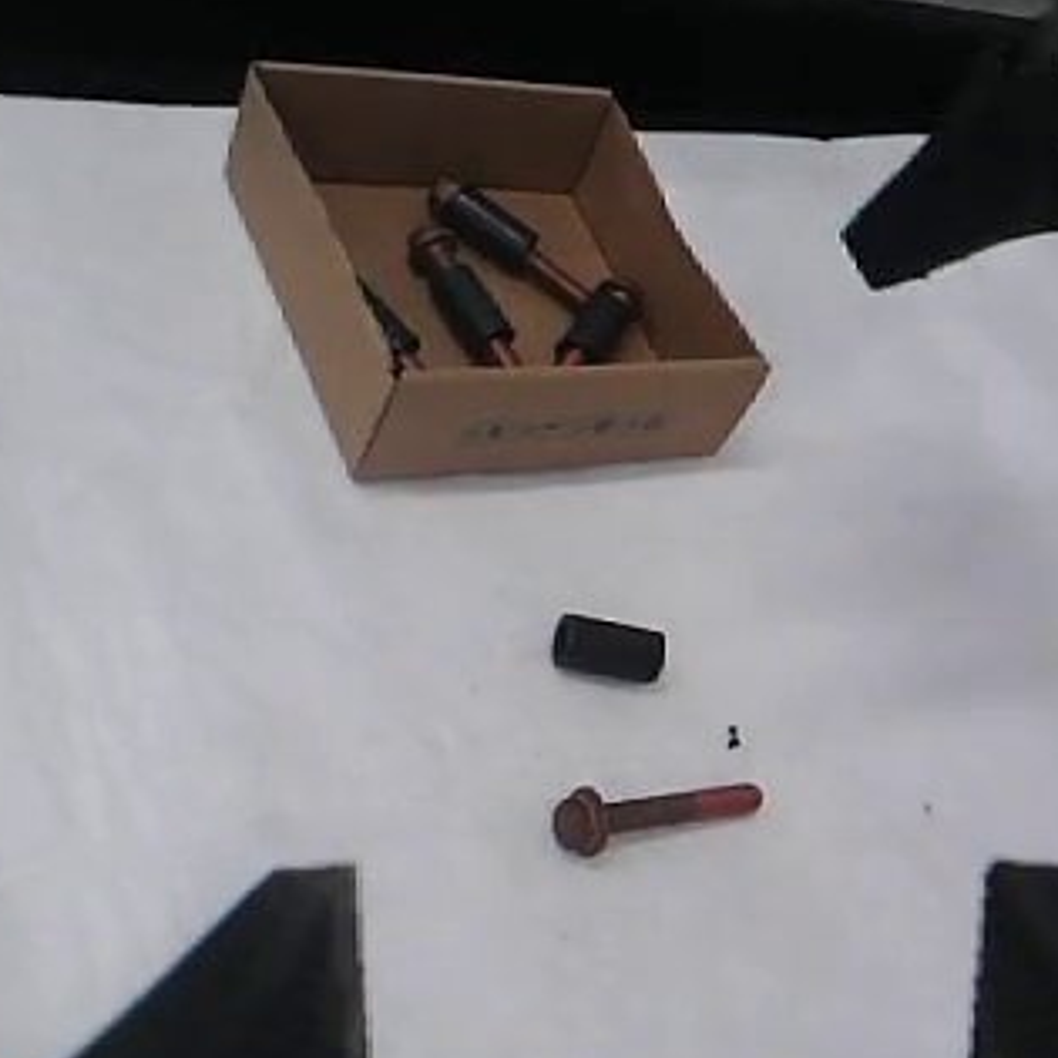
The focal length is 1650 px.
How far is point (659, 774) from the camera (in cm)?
51.7
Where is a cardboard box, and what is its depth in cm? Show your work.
Pixel: (337, 149)
Endpoints: (265, 275), (688, 250)
Size in pixels = √((688 − 265)² + (275 − 250)²) = 424 px
True size ≈ 15.6 cm
Depth = focal length × true size / size in pixels = 1650 × 15.6 / 424 = 60.7 cm
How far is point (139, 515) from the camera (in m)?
0.497
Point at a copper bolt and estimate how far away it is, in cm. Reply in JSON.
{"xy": [586, 821], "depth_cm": 47.7}
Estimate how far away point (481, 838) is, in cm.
47.8
